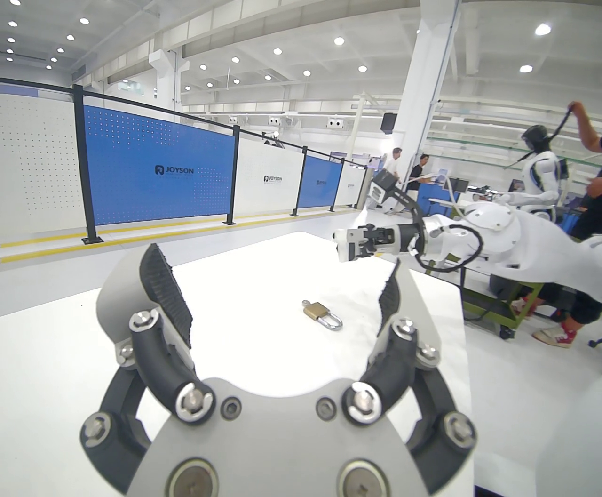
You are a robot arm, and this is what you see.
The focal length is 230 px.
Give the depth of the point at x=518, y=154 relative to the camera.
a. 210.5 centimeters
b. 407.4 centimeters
b.

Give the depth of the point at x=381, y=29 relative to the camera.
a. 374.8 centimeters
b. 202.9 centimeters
a.

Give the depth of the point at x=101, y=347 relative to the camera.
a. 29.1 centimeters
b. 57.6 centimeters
a.

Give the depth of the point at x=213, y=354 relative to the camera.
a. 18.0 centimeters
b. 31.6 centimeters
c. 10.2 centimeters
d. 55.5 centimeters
b.

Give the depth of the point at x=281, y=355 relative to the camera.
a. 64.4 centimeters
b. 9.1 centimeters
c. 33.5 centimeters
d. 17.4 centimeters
c.

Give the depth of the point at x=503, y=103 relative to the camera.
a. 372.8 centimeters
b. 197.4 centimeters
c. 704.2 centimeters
a.

